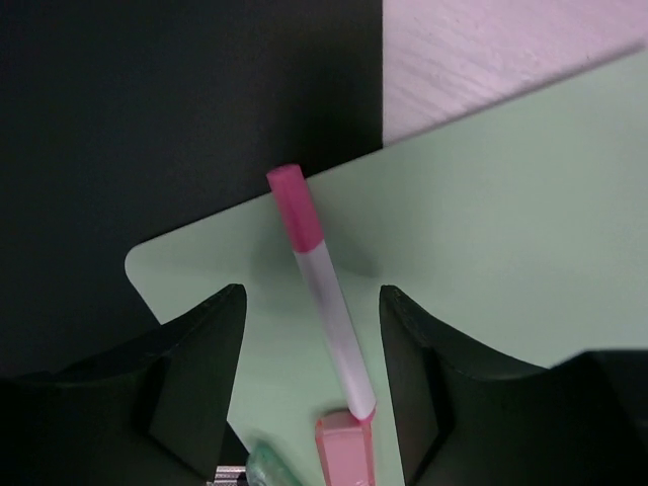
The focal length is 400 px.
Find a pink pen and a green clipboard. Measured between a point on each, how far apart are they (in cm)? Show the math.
Pink pen: at (305, 217), depth ~ 14.4 cm
Green clipboard: at (496, 224), depth ~ 15.1 cm
Difference in the image plane ~ 7.3 cm
Depth difference = 15.1 - 14.4 = 0.7 cm
Total distance = sqrt(difference in the image plane**2 + depth difference**2) = sqrt(7.3**2 + 0.7**2) = 7.3 cm
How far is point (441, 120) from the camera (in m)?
0.14
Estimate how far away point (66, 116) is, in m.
0.14
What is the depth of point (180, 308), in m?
0.17
